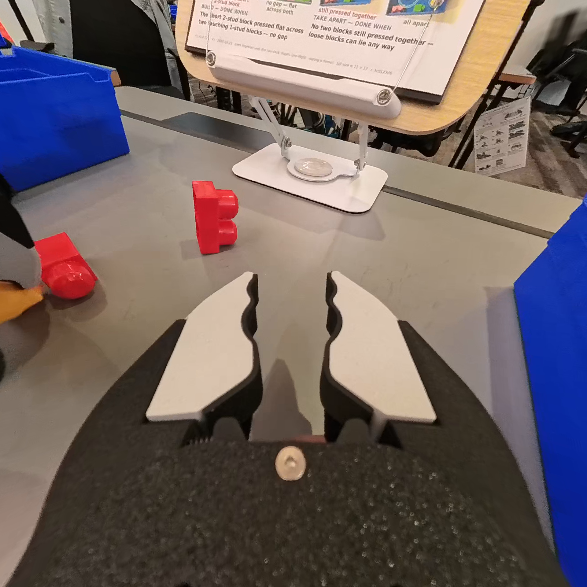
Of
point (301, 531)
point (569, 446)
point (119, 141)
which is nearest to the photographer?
point (301, 531)

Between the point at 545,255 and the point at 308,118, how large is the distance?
6.795 ft

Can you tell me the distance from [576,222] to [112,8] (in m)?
1.913

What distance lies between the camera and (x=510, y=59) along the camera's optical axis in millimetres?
4272

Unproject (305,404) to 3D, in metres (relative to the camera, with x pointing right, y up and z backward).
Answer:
(0.008, -0.077, -0.171)

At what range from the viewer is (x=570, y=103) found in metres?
3.789

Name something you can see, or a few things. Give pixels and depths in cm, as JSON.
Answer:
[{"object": "red two-stud block", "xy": [214, 217], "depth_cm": 23.2}, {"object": "white stand", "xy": [317, 171], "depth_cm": 39.0}, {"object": "orange block", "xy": [16, 301], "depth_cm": 16.7}, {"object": "blue bin", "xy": [57, 120], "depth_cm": 30.3}, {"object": "red one-stud block", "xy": [65, 267], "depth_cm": 19.6}]

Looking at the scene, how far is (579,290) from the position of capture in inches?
6.78

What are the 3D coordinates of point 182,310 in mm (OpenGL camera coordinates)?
(-96, -15, -213)

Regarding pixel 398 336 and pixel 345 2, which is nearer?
pixel 398 336

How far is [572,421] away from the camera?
14.6cm

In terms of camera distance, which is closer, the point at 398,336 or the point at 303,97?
the point at 398,336

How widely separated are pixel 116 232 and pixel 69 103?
0.624 feet

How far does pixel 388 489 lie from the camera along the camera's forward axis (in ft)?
0.150

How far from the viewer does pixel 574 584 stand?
4.57 inches

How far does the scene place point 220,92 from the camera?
2586mm

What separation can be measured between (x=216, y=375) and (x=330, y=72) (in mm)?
299

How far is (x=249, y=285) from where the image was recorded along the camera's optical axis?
11.3 cm
